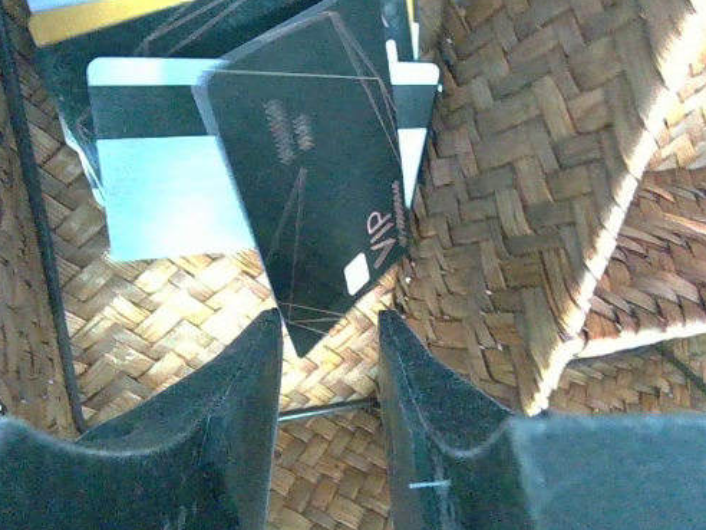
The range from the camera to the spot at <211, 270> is 171 mm.
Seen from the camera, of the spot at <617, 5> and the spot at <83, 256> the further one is the spot at <83, 256>.
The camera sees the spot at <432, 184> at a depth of 170 mm.
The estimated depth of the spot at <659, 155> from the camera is 209 mm.
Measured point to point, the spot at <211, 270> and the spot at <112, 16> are 76 mm apart.
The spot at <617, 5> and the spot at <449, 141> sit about 62 mm from each other.
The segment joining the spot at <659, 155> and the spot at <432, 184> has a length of 101 mm.
